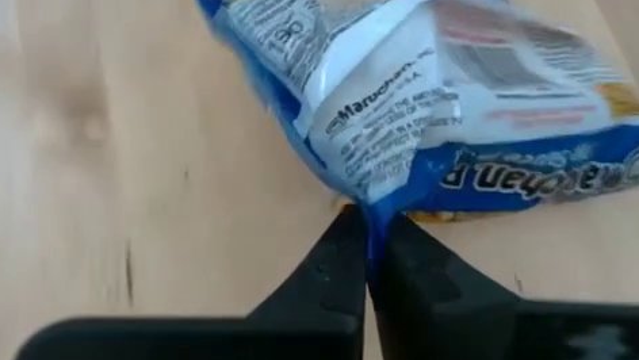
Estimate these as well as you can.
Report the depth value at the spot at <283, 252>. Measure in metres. 0.192
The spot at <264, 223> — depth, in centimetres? 19.5
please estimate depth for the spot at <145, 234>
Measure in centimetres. 20.4
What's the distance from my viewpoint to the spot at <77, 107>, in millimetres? 223
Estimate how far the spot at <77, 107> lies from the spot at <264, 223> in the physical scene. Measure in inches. 4.6
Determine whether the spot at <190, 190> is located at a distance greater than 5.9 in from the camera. Yes
